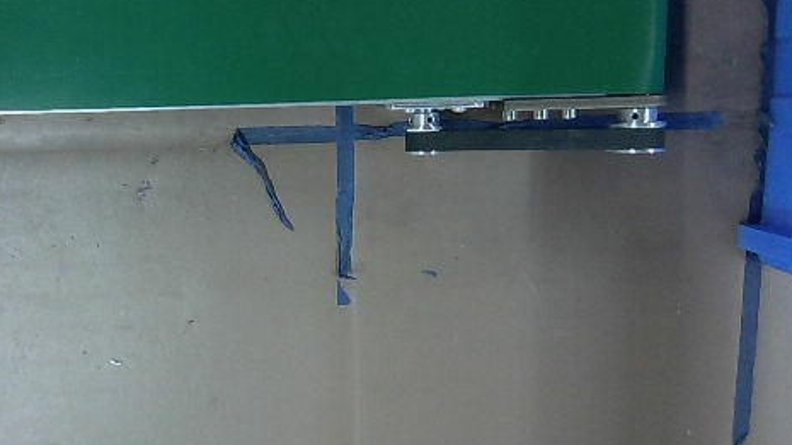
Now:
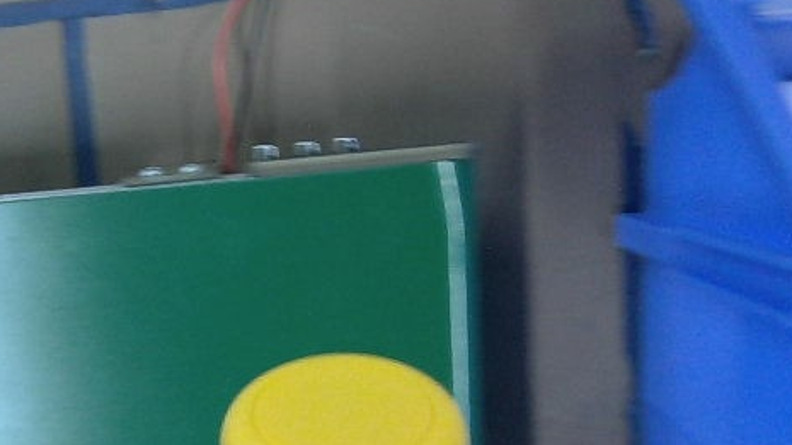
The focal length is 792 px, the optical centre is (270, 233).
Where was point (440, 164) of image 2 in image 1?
out of view
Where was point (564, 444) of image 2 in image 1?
[709, 77]
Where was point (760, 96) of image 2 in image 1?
out of view
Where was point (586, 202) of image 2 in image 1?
out of view
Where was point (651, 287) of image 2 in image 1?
out of view
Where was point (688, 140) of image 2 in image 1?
out of view
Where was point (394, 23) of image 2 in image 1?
out of view
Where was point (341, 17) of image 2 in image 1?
out of view
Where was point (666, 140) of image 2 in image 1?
out of view
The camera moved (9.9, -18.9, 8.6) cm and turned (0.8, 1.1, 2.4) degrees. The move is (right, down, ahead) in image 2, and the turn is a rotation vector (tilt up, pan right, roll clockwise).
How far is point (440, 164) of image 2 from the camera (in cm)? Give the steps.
Match in image 1: out of view, so can't triangulate
Depth ≈ 27.6 cm
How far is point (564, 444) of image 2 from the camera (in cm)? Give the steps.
Match in image 1: (709, 77)
Lens distortion: small
Without the rotation = (709, 77) rotated by (-0.8, -1.1, -2.4) degrees = (682, 72)
Parallax in y = 72 - 444 = -372 px
Pixels from centre = 72 - 233 = -161 px
Depth = (focal length · move down - pixels from centre · move ahead) / parallax = (792 · (-18.9) - (-161) · 8.6) / (-372) = (-14968.8 - (-1384.6)) / (-372) = -13584.2 / (-372) = 36.5 cm
